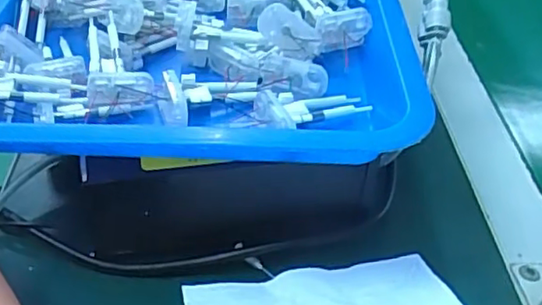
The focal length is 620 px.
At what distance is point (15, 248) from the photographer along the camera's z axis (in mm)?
350

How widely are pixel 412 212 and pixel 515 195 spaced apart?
7.9 centimetres

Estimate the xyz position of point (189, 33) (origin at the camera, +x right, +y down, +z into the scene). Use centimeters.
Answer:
(-4.9, -7.1, 36.4)

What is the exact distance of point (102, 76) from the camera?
0.328 m

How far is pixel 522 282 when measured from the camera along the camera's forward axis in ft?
1.172

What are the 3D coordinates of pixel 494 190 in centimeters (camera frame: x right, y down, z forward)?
(13.5, 2.3, 40.6)

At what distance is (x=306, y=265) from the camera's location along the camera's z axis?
1.139 feet

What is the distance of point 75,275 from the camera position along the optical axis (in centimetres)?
34.5

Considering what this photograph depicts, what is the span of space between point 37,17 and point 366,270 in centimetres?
26.4

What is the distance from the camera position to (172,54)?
1.270 feet

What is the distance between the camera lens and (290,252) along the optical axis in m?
0.351

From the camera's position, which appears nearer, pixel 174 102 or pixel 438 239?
pixel 174 102

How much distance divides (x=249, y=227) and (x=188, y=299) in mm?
55

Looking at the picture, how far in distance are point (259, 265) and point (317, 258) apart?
32 mm

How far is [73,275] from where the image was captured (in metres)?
0.345

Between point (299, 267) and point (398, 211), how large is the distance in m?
0.069

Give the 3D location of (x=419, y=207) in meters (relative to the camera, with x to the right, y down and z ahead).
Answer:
(0.084, 0.032, 0.377)

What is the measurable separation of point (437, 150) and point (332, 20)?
0.109m

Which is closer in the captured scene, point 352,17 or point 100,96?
point 100,96

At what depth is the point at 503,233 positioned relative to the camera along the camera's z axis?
0.382m

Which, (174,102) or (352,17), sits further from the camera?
(352,17)
